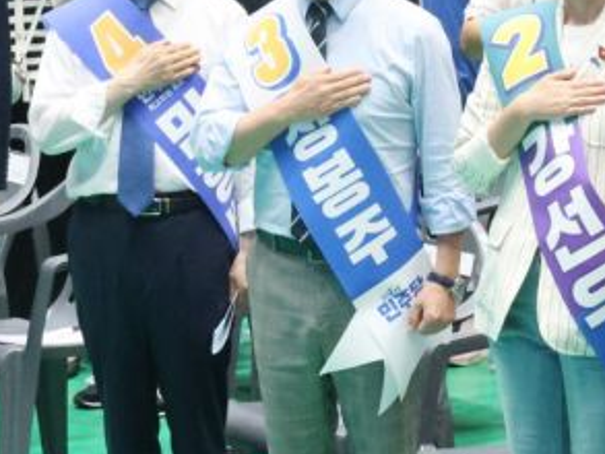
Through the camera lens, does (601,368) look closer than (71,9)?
Yes

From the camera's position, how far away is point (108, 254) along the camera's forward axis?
16.3 ft

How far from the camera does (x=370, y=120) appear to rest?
4.45 meters

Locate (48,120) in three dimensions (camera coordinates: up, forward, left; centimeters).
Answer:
(21, 498, 51)

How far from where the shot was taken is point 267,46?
4534mm

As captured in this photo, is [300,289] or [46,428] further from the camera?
[46,428]

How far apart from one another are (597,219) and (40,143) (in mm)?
1340

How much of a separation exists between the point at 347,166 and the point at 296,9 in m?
0.32

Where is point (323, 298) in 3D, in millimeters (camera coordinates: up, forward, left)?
(-127, 4481, -37)

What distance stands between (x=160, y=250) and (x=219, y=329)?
7.8 inches

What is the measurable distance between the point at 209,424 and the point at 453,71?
96 cm

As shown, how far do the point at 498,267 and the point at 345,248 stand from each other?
284mm

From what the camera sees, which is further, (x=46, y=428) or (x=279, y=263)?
(x=46, y=428)

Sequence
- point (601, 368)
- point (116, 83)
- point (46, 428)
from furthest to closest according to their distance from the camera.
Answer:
point (46, 428) → point (116, 83) → point (601, 368)

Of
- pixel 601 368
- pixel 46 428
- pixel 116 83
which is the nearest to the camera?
pixel 601 368

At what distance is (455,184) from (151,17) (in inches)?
34.0

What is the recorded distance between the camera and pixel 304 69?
14.7 feet

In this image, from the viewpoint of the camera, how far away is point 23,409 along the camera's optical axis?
5.78 metres

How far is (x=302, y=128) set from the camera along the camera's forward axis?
14.6 ft

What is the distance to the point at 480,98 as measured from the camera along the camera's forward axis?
14.4 feet

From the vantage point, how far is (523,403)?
4290 mm

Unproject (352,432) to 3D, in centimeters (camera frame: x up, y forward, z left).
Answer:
(-37, 455, -9)

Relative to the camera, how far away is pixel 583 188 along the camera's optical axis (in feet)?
13.8
